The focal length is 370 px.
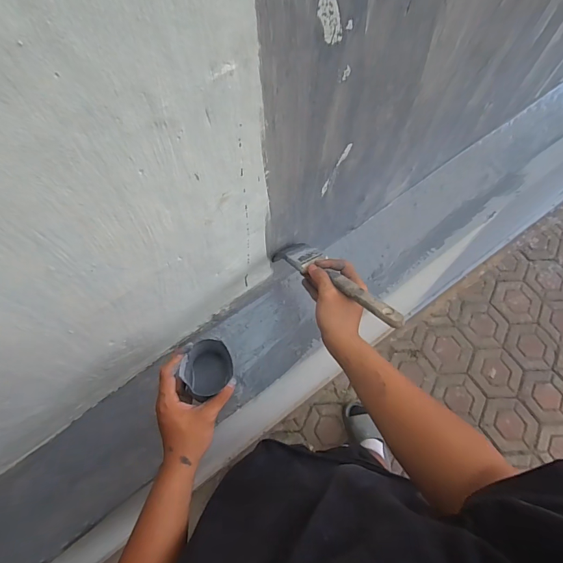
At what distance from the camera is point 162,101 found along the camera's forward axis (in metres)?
0.282

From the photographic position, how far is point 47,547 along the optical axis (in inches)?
23.70

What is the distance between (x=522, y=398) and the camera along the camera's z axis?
1422 millimetres

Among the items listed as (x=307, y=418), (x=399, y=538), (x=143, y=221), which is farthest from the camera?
(x=307, y=418)

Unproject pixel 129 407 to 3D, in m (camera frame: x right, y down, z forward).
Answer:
(-0.274, 0.228, 0.658)

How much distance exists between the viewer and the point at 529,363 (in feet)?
4.813

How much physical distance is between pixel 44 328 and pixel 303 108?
1.199 feet

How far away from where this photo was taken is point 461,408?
1.412 m

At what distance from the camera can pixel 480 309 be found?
1.568 meters

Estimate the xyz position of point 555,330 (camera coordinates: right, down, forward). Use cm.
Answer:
(113.5, 20.3, 151.5)

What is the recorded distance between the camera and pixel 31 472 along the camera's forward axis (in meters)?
0.622

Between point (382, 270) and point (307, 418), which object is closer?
point (382, 270)

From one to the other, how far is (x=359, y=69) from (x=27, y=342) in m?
0.464

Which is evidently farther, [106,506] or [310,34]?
[106,506]

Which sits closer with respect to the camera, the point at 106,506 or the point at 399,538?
the point at 399,538

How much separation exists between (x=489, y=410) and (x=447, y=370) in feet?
0.652

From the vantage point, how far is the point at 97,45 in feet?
0.739

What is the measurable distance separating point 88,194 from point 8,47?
0.119 metres

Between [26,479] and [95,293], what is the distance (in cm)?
44.3

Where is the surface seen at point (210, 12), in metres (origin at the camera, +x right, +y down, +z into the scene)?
(-0.049, -0.185, 0.251)

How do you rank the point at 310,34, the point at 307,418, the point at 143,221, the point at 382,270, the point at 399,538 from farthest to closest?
the point at 307,418 > the point at 382,270 > the point at 143,221 > the point at 310,34 > the point at 399,538

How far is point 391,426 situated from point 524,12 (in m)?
0.604

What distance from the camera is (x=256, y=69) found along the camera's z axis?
31.2 cm
